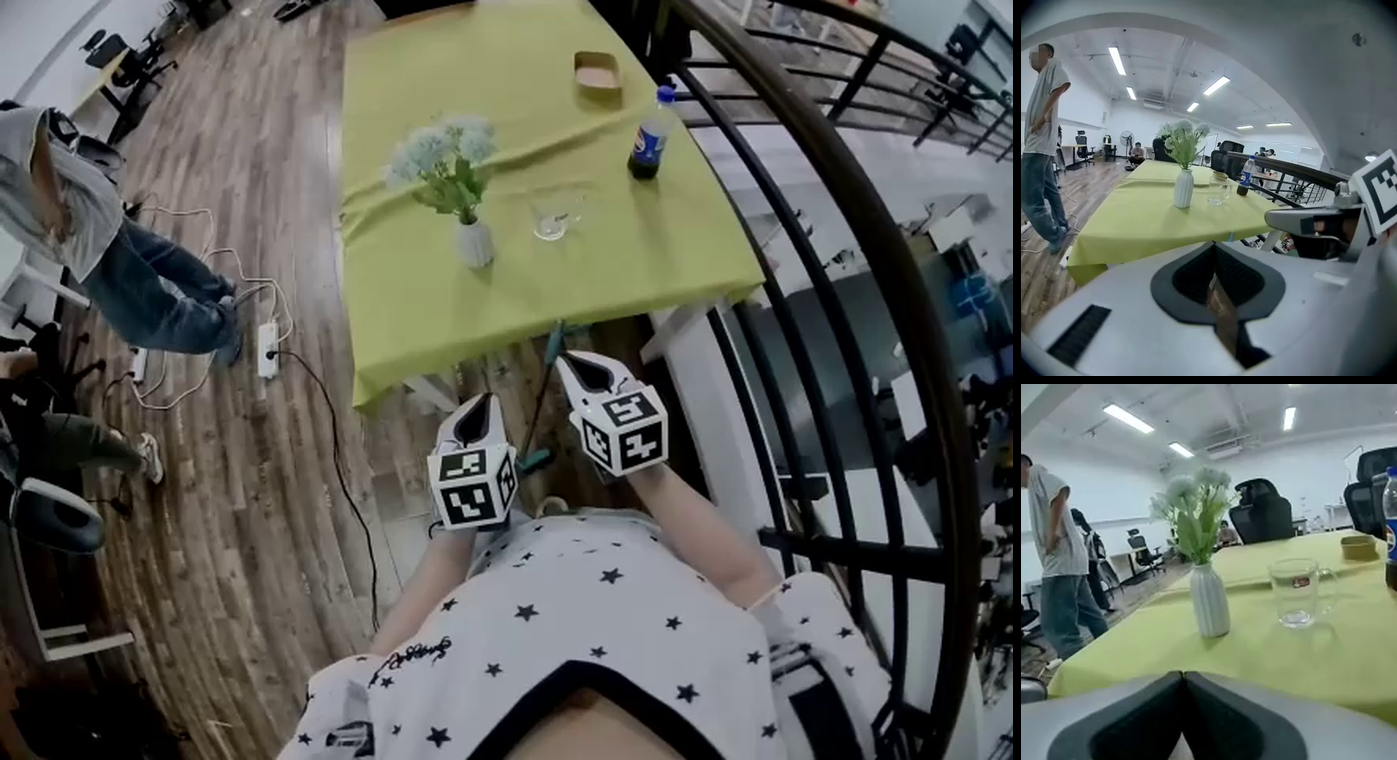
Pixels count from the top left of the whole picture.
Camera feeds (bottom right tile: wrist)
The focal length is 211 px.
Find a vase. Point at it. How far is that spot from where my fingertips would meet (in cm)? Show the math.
Where the fingertips would meet: pixel (1169, 668), depth ≈ 10.7 cm
Vase: pixel (1210, 602), depth ≈ 34.1 cm
Ahead = object depth - fingertip depth = 34.1 - 10.7 = 23.4 cm
Right of the fingertips ≈ 5.2 cm
Down from the fingertips ≈ 0.4 cm
Total distance = √(ahead² + right² + down²) = √(23.4² + 5.2² + 0.4²) = 24.0 cm
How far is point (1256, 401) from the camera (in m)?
3.864
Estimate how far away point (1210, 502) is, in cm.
35.4
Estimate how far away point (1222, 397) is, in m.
3.534
